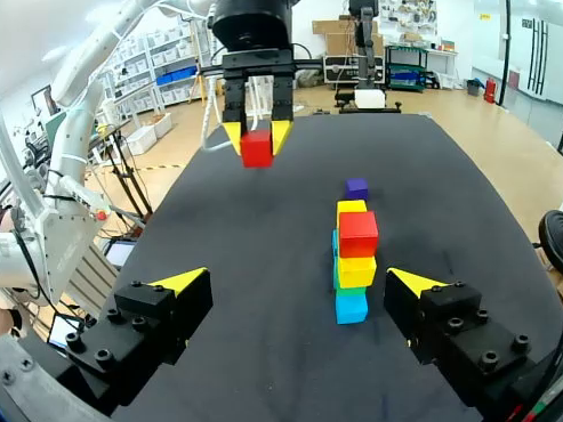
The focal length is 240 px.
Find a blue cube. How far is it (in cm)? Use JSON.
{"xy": [351, 307], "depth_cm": 22.0}
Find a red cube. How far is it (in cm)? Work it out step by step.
Location: (359, 229)
Edges: (358, 212), (358, 257)
Span in pixels = 257 - 212 = 45 px
Actual span: about 3.8 cm
Distance from the camera = focal length * actual span / span in pixels = 240 * 3.8 / 45 = 20.3 cm
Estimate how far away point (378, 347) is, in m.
0.20
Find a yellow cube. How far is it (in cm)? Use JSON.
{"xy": [356, 270], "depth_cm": 19.5}
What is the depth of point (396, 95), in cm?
333.8
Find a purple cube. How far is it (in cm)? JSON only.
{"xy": [356, 187], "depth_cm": 37.8}
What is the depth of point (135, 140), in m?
2.42
